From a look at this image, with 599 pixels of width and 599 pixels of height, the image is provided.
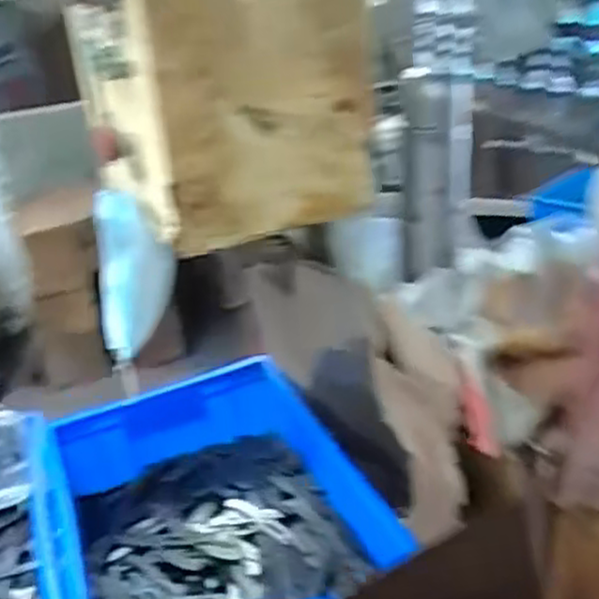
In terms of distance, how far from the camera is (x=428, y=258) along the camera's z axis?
0.791 metres

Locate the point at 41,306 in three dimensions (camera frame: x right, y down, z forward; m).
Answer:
(-0.792, 0.022, 2.251)

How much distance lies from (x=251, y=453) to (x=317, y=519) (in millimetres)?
185

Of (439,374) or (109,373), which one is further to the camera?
(109,373)

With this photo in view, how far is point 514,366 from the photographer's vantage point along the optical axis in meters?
0.631

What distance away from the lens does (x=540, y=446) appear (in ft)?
1.934

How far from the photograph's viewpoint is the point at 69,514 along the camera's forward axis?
86.1cm

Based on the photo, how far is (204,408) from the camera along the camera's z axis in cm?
96.5

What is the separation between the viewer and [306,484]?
2.797 ft

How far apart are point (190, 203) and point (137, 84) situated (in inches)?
4.47

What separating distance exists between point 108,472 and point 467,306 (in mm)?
523

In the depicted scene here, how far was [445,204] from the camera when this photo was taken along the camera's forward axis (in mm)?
770

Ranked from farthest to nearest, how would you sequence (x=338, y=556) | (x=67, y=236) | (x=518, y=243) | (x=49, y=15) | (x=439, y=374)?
(x=49, y=15) > (x=67, y=236) > (x=518, y=243) > (x=338, y=556) > (x=439, y=374)

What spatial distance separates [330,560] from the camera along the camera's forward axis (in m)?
0.743

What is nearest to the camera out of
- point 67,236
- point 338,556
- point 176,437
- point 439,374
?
point 439,374

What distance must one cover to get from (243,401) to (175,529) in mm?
195

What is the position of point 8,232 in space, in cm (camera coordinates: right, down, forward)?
(-93.2, -21.5, 232.9)

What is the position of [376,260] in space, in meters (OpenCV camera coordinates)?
(0.088, -0.045, 0.851)

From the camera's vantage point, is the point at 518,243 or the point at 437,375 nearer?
the point at 437,375

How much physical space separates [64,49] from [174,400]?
1.885 metres

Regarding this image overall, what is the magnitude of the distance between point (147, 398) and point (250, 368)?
0.444 feet

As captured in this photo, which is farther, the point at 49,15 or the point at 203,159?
the point at 49,15

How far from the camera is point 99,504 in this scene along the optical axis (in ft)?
3.028
